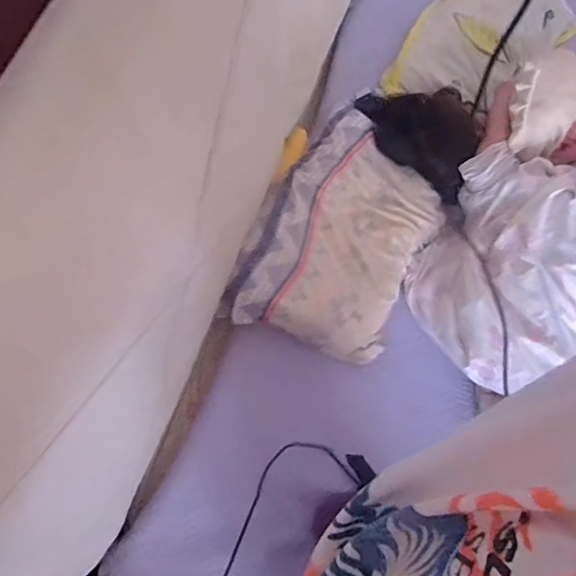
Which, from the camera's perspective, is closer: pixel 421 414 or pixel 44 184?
pixel 44 184

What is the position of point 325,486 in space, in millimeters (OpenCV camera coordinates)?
(77, 404, 1022)

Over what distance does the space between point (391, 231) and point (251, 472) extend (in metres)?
0.59

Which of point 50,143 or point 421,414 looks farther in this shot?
point 421,414

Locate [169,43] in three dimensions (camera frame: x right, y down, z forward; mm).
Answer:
(-120, -247, 508)

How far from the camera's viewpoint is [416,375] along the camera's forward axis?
3.503 ft

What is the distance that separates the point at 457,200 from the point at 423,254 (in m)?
0.14

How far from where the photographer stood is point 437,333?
41.18 inches

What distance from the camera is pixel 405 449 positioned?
1043mm

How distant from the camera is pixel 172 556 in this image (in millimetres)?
959

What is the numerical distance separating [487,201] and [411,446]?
0.53 metres

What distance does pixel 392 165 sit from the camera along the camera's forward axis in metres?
1.10

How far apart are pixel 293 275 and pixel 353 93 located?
54.0 cm

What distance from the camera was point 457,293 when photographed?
1.03m

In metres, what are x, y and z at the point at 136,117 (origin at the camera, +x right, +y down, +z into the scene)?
(-0.150, -0.169, 0.497)

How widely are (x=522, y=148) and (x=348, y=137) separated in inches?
14.00

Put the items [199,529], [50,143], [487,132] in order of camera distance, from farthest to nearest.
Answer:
1. [487,132]
2. [199,529]
3. [50,143]

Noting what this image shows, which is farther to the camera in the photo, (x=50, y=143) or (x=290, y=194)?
(x=290, y=194)

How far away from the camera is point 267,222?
102.9 centimetres

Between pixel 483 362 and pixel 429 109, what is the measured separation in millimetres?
543

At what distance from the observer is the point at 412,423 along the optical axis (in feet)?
3.45

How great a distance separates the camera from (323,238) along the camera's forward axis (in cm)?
104.8

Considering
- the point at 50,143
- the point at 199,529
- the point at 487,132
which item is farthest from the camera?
the point at 487,132
